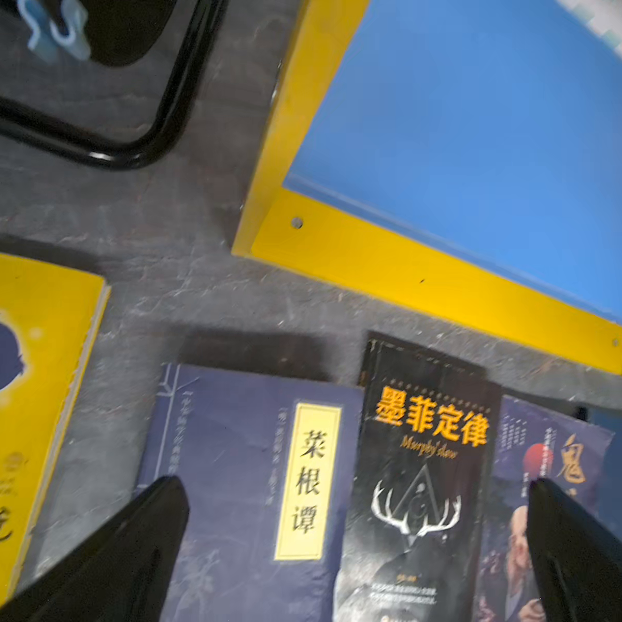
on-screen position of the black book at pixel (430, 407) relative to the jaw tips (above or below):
above
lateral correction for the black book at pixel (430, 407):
right
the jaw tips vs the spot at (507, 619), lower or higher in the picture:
higher
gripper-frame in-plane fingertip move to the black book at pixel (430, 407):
7.2 cm right, 13.2 cm down
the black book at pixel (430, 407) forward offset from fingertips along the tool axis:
17.6 cm
